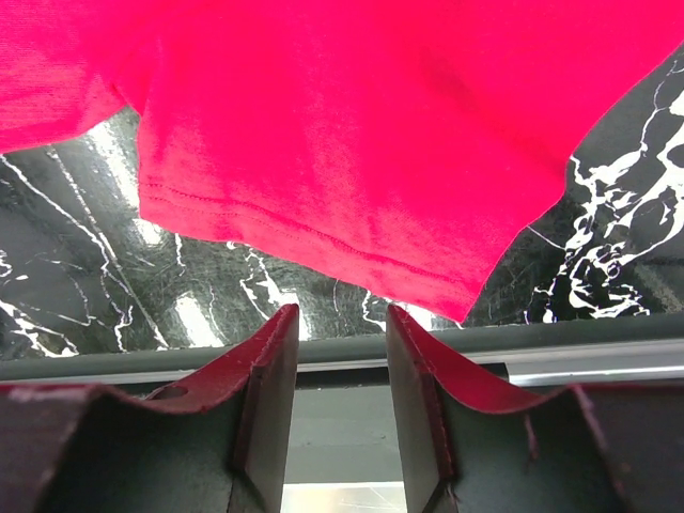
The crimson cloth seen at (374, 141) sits 0.072 meters from the gripper's fingertips.
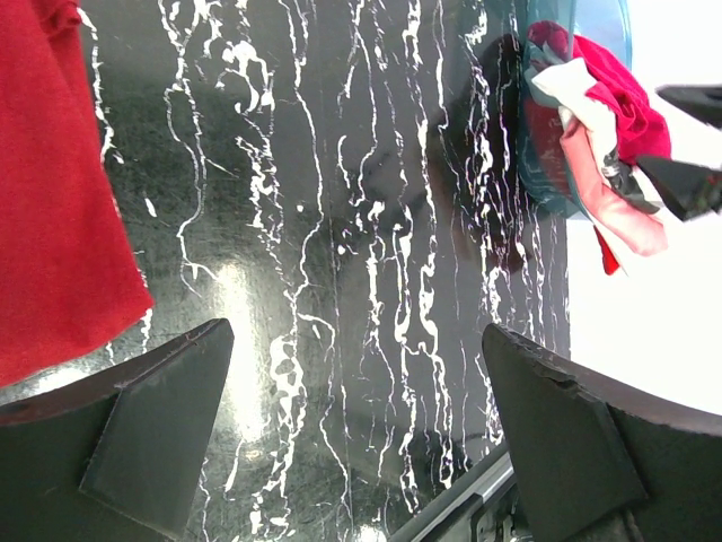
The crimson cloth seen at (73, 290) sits 0.122 meters from the gripper's fingertips.
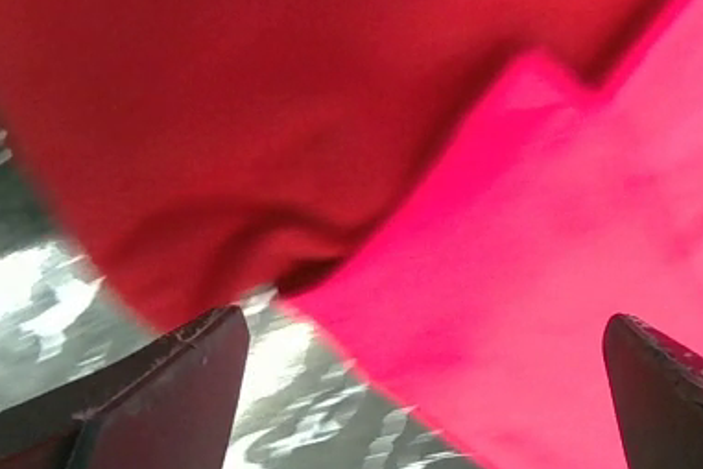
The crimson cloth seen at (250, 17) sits 0.087 meters from the gripper's fingertips.
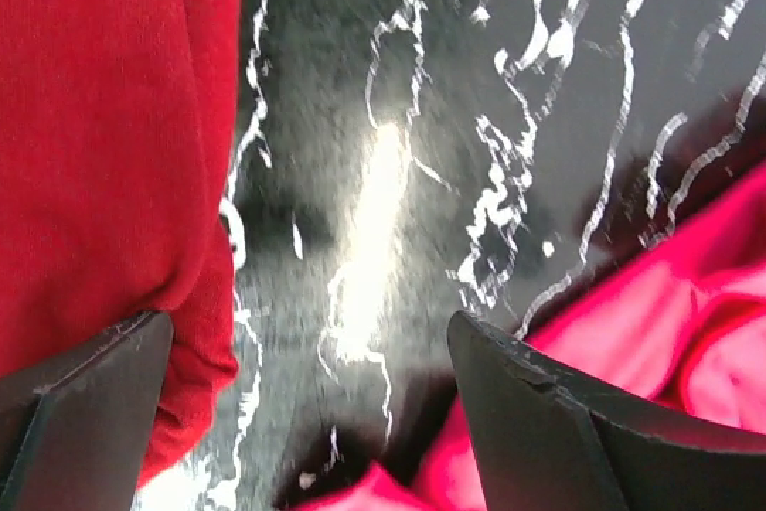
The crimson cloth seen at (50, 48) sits 0.090 meters from the gripper's fingertips.
